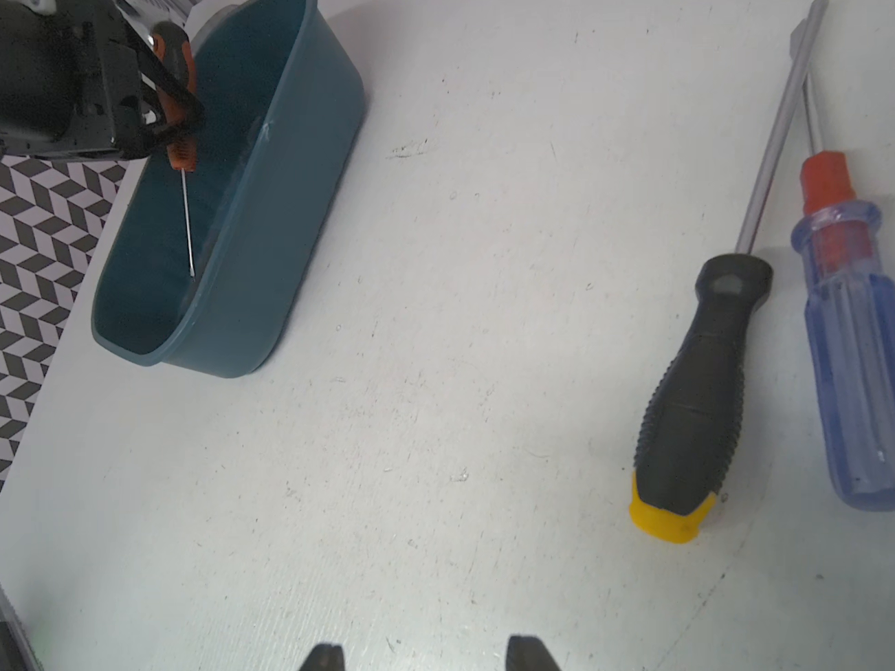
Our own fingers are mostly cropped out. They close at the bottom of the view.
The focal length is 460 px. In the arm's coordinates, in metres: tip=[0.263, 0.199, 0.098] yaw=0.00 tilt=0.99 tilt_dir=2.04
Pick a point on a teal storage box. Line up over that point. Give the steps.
Teal storage box: pixel (280, 91)
Spot straight below the gripper: (547, 628)
Gap right in the picture ≈ -0.098 m
Gap up in the picture ≈ 0.249 m
Picture right, in the arm's axes = (cos(yaw), sin(yaw)) = (cos(0.00), sin(0.00)) = (1.000, 0.000)
Picture up, in the arm's axes = (-sin(yaw), cos(yaw)) = (0.000, 1.000)
Move = gap right × picture right + gap up × picture up = -0.098 × (1.000, 0.000) + 0.249 × (0.000, 1.000) = (-0.098, 0.249) m
Target = tip + move = (0.263, 0.199) + (-0.098, 0.249) = (0.165, 0.448) m
Length of the move = √((-0.098)² + 0.249²) = 0.268 m
Already lined up (within 0.02 m)? 0.268 ≥ 0.02, so no
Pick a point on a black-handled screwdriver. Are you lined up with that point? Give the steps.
Black-handled screwdriver: pixel (693, 414)
Spot straight below the gripper: (547, 628)
Gap right in the picture ≈ 0.056 m
Gap up in the picture ≈ 0.057 m
Picture right, in the arm's axes = (cos(yaw), sin(yaw)) = (cos(0.00), sin(0.00)) = (1.000, 0.000)
Picture up, in the arm's axes = (-sin(yaw), cos(yaw)) = (0.000, 1.000)
Move = gap right × picture right + gap up × picture up = 0.056 × (1.000, 0.000) + 0.057 × (0.000, 1.000) = (0.056, 0.057) m
Target = tip + move = (0.263, 0.199) + (0.056, 0.057) = (0.319, 0.256) m
Length of the move = √(0.056² + 0.057²) = 0.080 m
Lined up (within 0.02 m)? 0.080 ≥ 0.02, so no
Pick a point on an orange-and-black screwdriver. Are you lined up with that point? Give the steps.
Orange-and-black screwdriver: pixel (170, 36)
Spot straight below the gripper: (547, 628)
Gap right in the picture ≈ -0.175 m
Gap up in the picture ≈ 0.317 m
Picture right, in the arm's axes = (cos(yaw), sin(yaw)) = (cos(0.00), sin(0.00)) = (1.000, 0.000)
Picture up, in the arm's axes = (-sin(yaw), cos(yaw)) = (0.000, 1.000)
Move = gap right × picture right + gap up × picture up = -0.175 × (1.000, 0.000) + 0.317 × (0.000, 1.000) = (-0.175, 0.317) m
Target = tip + move = (0.263, 0.199) + (-0.175, 0.317) = (0.088, 0.516) m
Length of the move = √((-0.175)² + 0.317²) = 0.362 m
Lined up (within 0.02 m)? 0.362 ≥ 0.02, so no
